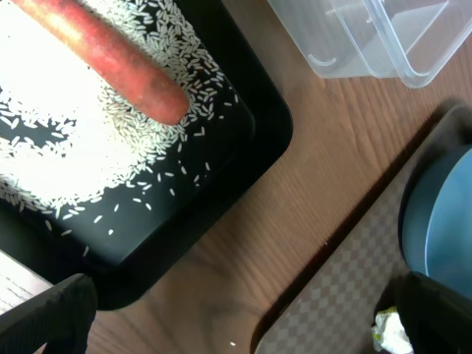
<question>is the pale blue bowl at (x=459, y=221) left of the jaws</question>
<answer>No.</answer>
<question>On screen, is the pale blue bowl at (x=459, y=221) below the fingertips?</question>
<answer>No.</answer>
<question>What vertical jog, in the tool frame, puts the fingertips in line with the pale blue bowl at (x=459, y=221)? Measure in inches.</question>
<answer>Down: 6.7 in.</answer>
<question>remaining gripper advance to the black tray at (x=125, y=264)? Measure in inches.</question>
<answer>4.3 in.</answer>
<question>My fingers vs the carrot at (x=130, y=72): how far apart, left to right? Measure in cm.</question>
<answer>Left: 6.9 cm.</answer>
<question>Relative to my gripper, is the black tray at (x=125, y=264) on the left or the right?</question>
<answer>Left.</answer>
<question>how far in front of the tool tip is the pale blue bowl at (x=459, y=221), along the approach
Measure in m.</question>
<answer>0.290 m.</answer>
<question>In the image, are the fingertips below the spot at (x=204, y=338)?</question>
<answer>No.</answer>
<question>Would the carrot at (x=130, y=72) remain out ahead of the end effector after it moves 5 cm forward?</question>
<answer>Yes.</answer>
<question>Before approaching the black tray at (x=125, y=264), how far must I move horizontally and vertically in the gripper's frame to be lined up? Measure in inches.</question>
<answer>Left: 3.5 in / down: 3.4 in.</answer>
